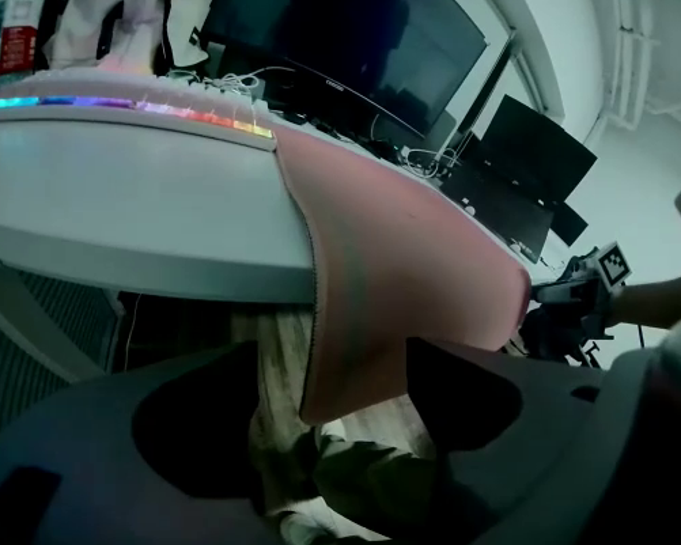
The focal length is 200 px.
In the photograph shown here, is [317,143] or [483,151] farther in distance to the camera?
[483,151]

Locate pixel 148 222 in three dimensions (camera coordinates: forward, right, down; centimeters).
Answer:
(6.0, -7.3, -1.7)

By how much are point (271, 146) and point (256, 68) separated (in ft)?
1.244

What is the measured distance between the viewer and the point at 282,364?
0.777 metres

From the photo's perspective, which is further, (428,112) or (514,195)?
(514,195)

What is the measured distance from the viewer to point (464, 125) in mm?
897

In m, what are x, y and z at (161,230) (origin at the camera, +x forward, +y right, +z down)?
(0.061, -0.067, -0.014)

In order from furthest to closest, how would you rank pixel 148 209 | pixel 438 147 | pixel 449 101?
pixel 438 147
pixel 449 101
pixel 148 209

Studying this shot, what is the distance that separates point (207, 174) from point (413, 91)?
0.553 metres

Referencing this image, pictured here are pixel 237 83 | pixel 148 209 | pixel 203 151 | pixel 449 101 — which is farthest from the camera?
pixel 449 101

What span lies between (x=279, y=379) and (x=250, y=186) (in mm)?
801

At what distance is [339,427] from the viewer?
68.3 cm

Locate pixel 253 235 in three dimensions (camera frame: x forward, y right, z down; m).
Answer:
(0.082, -0.037, -0.015)

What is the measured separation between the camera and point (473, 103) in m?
0.795

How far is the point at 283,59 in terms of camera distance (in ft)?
0.882

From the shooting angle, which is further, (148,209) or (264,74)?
(264,74)

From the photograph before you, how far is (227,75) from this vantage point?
0.277m

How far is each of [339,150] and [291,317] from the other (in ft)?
2.561

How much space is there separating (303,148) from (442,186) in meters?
0.503

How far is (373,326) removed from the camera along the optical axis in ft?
0.313

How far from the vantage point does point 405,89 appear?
0.374m

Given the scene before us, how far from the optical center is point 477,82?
2.185 feet
